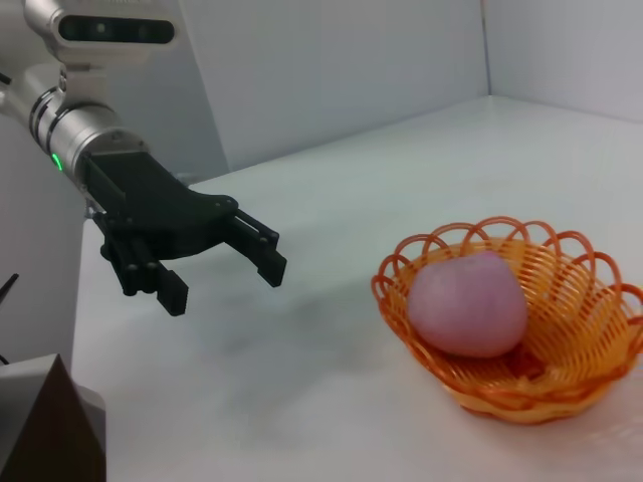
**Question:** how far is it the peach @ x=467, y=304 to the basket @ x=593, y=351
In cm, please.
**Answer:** approximately 6.5 centimetres

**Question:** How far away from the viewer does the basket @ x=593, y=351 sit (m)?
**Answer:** approximately 0.301 metres

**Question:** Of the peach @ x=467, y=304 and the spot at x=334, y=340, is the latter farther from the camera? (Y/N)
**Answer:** Y

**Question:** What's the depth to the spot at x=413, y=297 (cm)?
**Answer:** approximately 32.9 centimetres

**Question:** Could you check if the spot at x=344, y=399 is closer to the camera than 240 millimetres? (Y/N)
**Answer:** N

